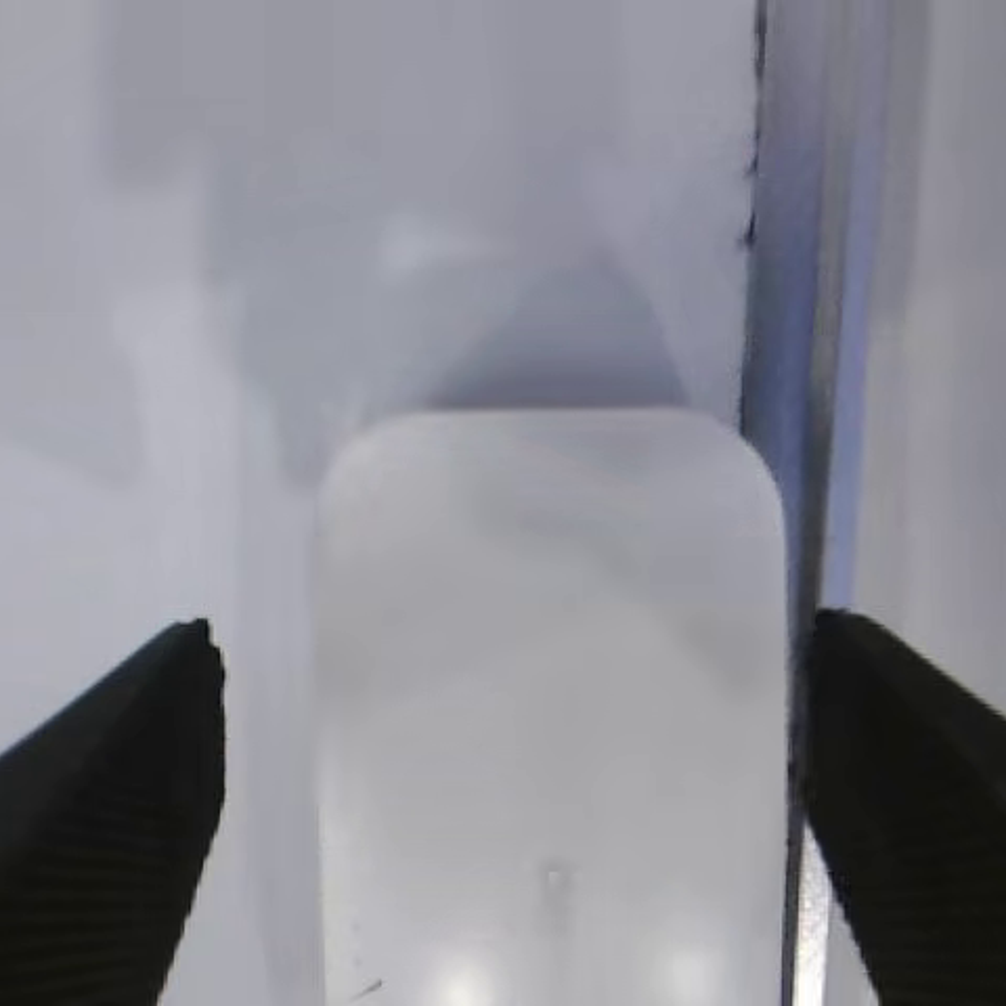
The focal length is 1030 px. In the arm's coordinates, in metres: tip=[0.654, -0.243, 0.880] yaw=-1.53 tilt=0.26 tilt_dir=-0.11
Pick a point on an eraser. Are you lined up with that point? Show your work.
Eraser: pixel (545, 713)
Spot straight below the gripper: (502, 628)
Error right in the image ≈ 0.006 m
Error up in the image ≈ -0.011 m
Image right, in the arm's axes = (cos(yaw), sin(yaw)) = (cos(-1.53), sin(-1.53)) = (0.041, -0.999)
Image up, in the arm's axes = (-sin(yaw), cos(yaw)) = (0.999, 0.041)
Move = error right × image right + error up × image up = 0.006 × (0.041, -0.999) + (-0.011) × (0.999, 0.041) = (-0.011, -0.006) m
Target = tip + move = (0.654, -0.243) + (-0.011, -0.006) = (0.643, -0.249) m
Length of the move = √((-0.011)² + (-0.006)²) = 0.013 m
Lined up (within 0.02 m)? 0.013 < 0.02, so yes
